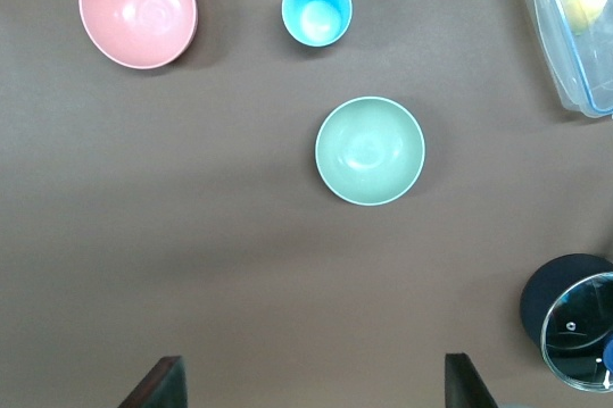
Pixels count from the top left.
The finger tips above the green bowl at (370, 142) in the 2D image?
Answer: No.
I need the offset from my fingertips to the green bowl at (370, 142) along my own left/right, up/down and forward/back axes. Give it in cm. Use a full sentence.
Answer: You'd move 4.7 centimetres to the right, 8.7 centimetres up and 43.9 centimetres forward.
